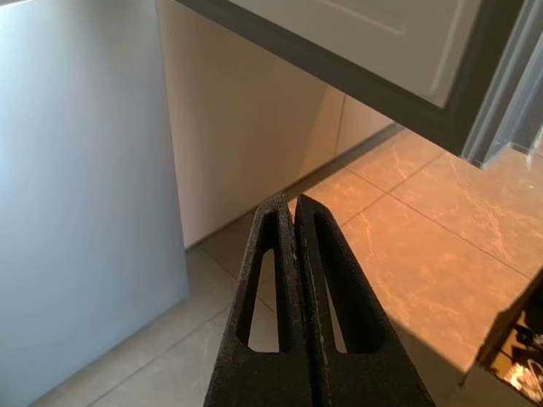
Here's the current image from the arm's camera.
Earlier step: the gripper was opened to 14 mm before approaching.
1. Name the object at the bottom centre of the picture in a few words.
A two-fingered gripper
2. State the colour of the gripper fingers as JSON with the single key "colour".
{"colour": "black"}
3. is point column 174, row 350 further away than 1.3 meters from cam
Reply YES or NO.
NO
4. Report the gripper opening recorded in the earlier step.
The gripper was opened to 14 mm.
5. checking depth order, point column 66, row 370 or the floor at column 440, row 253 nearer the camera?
point column 66, row 370
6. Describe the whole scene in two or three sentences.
A pair of dark gripper fingers points forward over a tiled floor in an indoor space. A smooth, pale panel stands on the left, and a dark-framed panel with a lighter inside juts in from the top right. A pale wall or cabinet front runs along the back, and something with exposed shiny parts shows at the lower right edge.
